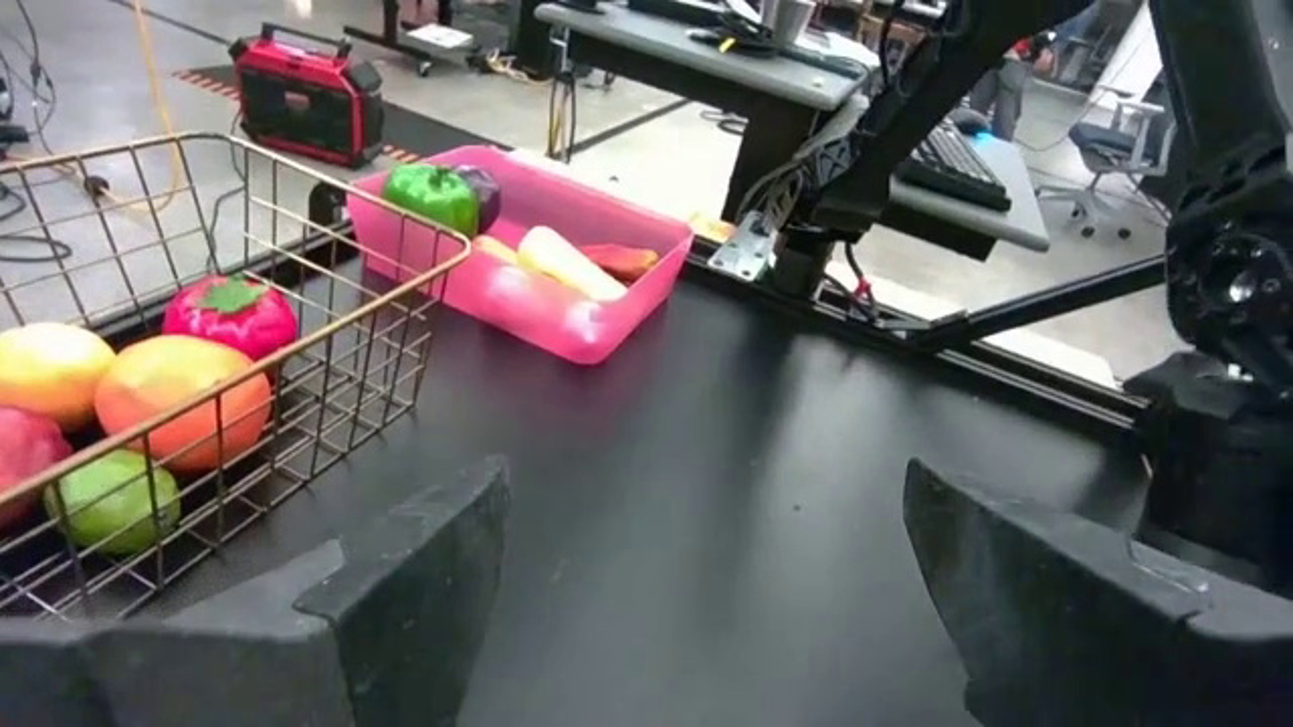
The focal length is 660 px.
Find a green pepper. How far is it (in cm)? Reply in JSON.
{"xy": [425, 190], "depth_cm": 53.5}
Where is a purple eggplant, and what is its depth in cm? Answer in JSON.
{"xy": [477, 178], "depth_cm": 60.7}
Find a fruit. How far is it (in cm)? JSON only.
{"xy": [168, 366], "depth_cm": 32.7}
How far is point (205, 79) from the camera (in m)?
3.189
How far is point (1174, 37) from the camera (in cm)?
27.7
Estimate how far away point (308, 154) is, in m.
2.778
